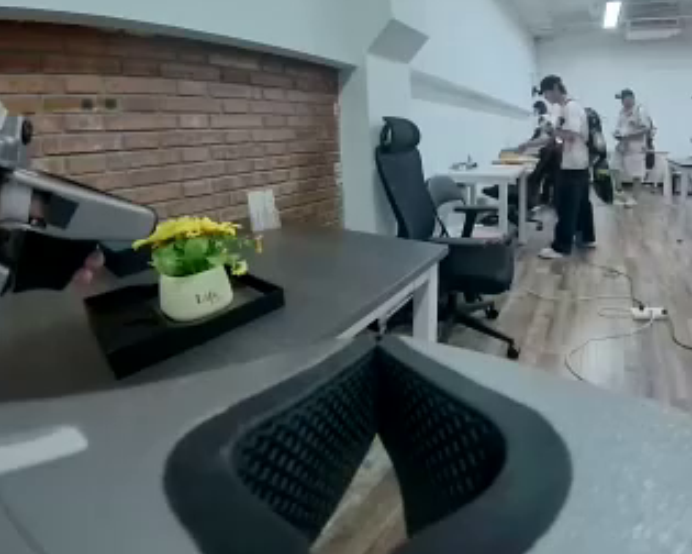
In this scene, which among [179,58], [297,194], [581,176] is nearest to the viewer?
[179,58]

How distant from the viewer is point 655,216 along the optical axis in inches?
117.21

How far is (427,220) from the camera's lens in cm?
163.1

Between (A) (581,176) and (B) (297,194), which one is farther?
(A) (581,176)

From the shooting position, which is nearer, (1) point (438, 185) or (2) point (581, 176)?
(1) point (438, 185)

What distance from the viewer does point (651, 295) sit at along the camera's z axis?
5.498 ft

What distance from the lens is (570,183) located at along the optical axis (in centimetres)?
235.3

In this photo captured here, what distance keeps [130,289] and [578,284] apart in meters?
2.44

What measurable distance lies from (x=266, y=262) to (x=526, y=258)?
7.998ft

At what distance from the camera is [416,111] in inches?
78.47

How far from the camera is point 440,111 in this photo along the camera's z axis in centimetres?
225.3

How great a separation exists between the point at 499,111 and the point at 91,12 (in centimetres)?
404.6

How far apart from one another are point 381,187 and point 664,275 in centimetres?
216.3

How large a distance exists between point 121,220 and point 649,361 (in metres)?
1.90

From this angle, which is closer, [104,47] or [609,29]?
[104,47]

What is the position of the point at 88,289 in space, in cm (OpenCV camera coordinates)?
(-57.7, 5.8, 68.1)

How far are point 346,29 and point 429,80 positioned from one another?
3.146 ft

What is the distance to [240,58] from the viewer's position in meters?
1.04

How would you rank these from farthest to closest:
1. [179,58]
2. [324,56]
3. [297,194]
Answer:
[297,194]
[324,56]
[179,58]

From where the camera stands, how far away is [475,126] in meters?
2.85

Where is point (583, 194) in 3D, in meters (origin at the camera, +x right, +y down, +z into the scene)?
(2.044, -0.604, 2.394)

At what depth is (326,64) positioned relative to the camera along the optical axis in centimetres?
131.7

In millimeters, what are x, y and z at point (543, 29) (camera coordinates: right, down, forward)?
(3174, -3765, 3726)
